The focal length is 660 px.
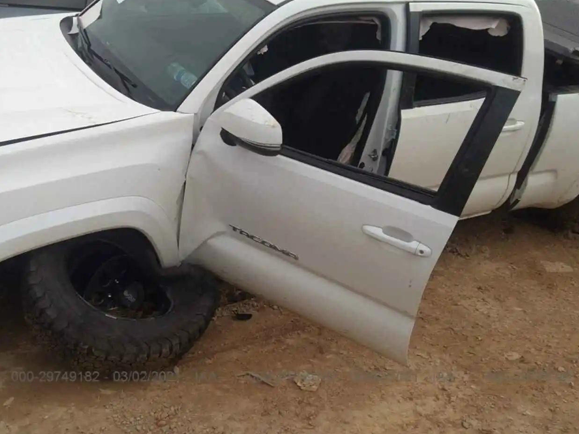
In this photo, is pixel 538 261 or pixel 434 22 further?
pixel 538 261

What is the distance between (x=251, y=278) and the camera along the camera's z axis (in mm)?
2993

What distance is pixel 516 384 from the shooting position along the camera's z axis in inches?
136

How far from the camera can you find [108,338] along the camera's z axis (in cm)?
276

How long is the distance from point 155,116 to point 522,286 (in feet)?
9.29

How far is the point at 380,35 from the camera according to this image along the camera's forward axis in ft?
11.3

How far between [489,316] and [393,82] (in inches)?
62.9

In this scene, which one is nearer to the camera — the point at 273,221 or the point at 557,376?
the point at 273,221

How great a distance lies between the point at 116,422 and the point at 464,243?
305 centimetres

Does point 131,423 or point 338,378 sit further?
point 338,378

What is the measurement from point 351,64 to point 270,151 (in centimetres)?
53

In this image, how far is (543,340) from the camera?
388 cm

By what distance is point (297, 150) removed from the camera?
2.81m

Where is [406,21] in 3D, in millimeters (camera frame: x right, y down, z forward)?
(598, -1006, 3404)

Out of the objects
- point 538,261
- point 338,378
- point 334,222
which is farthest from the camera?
point 538,261

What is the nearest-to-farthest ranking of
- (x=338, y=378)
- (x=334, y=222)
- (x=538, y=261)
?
(x=334, y=222), (x=338, y=378), (x=538, y=261)

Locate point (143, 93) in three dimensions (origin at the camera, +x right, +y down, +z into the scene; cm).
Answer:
(-67, -57, 296)

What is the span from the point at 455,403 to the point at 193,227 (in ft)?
5.01

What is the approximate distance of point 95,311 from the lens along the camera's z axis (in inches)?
110

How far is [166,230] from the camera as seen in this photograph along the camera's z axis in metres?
2.88

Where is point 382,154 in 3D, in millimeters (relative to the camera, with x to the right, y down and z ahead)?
(480, -326, 3460)

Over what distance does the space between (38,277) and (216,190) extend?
2.75ft

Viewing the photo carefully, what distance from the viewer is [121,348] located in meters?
2.79
